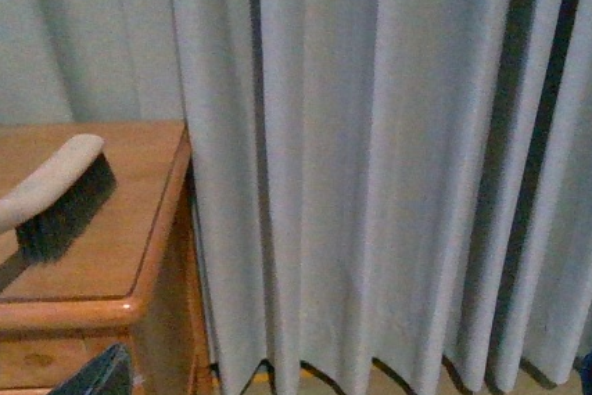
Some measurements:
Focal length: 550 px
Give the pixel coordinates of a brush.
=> 3,214
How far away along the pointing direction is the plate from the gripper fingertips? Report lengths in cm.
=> I can't find the plate in this picture.
